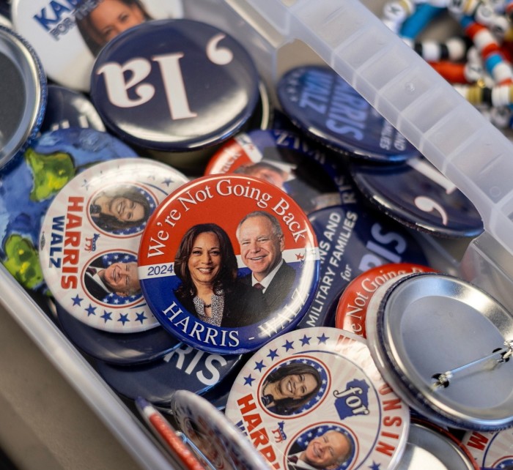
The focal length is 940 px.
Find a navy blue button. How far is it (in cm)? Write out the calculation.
Position in the image: (174, 86)
Endpoints: (91, 84), (258, 87)
Span in the image = √((258 − 91)² + (87 − 84)²) = 167 px
Actual span ≈ 5.8 cm
Depth = focal length × actual span ÷ span in the image = 940 × 5.8 ÷ 167 = 32.6 cm
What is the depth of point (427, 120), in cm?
28.5
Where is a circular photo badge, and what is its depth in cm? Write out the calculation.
Position in the image: (228, 263)
Endpoints: (143, 286), (316, 239)
Span in the image = √((316 − 143)² + (286 − 239)²) = 179 px
Actual span ≈ 5.5 cm
Depth = focal length × actual span ÷ span in the image = 940 × 5.5 ÷ 179 = 28.9 cm
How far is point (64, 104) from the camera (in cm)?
32.4
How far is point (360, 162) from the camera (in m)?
0.314
